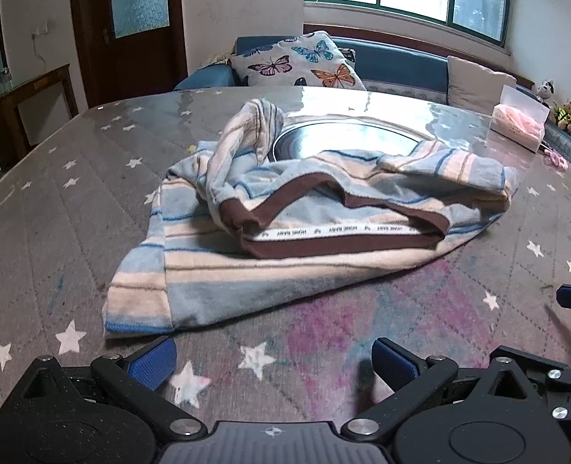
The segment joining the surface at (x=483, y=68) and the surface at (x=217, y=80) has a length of 170.6cm.
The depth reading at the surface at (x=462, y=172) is 22.3cm.
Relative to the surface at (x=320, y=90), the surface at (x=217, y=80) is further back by 67.3cm.
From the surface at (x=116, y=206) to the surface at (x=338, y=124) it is 31.8cm.
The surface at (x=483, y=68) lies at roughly 149.5cm from the camera.
